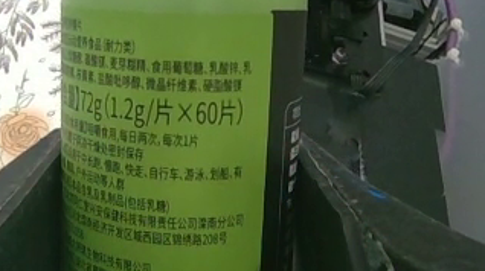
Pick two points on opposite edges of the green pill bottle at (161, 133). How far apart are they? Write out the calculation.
Actual size ≈ 4.4 cm
Edge pixels: (63, 128), (298, 140)
Size in pixels = √((298 − 63)² + (140 − 128)²) = 235 px
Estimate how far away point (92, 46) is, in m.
0.103
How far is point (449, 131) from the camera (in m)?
0.399
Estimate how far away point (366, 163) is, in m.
0.359
